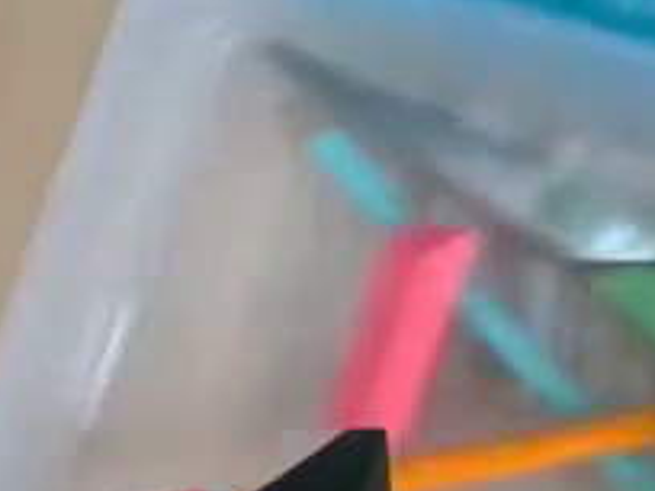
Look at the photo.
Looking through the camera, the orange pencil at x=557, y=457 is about 21 centimeters away.
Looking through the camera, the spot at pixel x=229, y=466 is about 23 centimeters away.
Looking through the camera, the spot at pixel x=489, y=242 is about 22 centimeters away.
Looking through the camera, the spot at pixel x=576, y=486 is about 21 centimeters away.
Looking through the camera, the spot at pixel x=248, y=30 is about 24 centimeters away.
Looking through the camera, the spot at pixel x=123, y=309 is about 24 centimeters away.
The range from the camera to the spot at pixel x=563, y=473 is 21 centimeters.
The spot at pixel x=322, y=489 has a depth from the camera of 9 centimeters.
